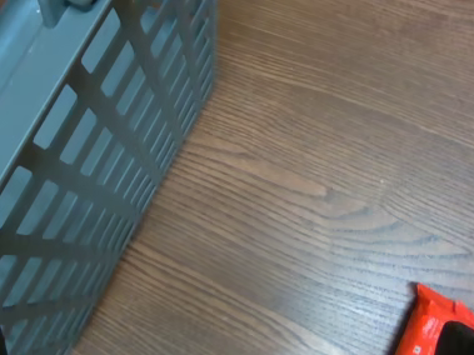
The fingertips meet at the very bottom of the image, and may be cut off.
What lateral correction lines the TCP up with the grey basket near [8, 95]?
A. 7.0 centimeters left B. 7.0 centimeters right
A
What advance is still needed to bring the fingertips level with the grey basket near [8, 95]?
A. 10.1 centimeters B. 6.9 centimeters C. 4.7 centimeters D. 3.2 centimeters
B
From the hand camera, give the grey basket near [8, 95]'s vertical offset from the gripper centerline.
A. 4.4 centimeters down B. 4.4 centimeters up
B
